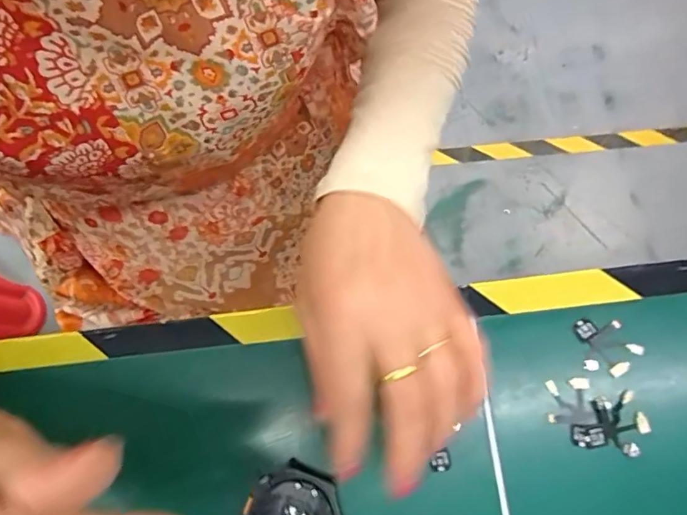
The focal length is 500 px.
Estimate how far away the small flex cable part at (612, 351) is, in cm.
27.8
